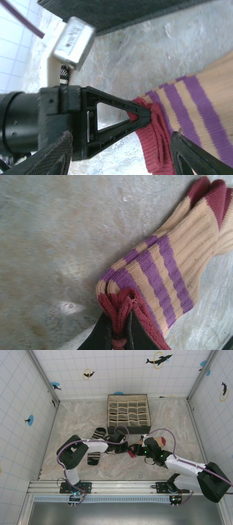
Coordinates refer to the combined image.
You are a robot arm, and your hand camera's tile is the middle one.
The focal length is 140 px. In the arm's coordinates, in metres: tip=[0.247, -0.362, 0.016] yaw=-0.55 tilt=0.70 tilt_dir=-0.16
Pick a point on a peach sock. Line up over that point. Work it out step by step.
Peach sock: pixel (174, 251)
Spot straight below the gripper: (110, 307)
Gap right in the image ≈ 0.058 m
Gap up in the image ≈ 0.036 m
Image right, in the arm's axes = (cos(yaw), sin(yaw)) = (cos(-0.55), sin(-0.55)) = (0.853, -0.523)
Image up, in the arm's axes = (-sin(yaw), cos(yaw)) = (0.523, 0.853)
Move = gap right * image right + gap up * image up = 0.058 * (0.853, -0.523) + 0.036 * (0.523, 0.853) = (0.068, 0.000) m
Goal = tip + move = (0.247, -0.362) + (0.068, 0.000) = (0.315, -0.362) m
Distance to move = sqrt(0.068^2 + 0.000^2) = 0.068 m
Already lined up (within 0.02 m)? 0.068 >= 0.02, so no
